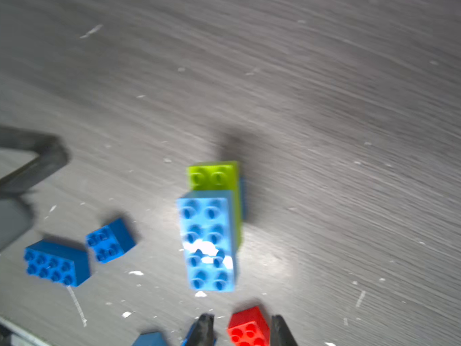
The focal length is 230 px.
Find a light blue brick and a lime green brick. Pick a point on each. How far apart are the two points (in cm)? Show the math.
Light blue brick: at (207, 221), depth ≈ 14.2 cm
Lime green brick: at (209, 175), depth ≈ 15.0 cm
Offset across the image ≈ 2.7 cm
Depth offset = 15.0 − 14.2 = 0.8 cm
Total distance = √(offset across the image² + depth offset²) = √(2.7² + 0.8²) = 2.8 cm
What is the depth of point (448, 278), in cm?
17.9
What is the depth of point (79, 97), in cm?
20.7
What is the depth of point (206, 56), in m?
0.17
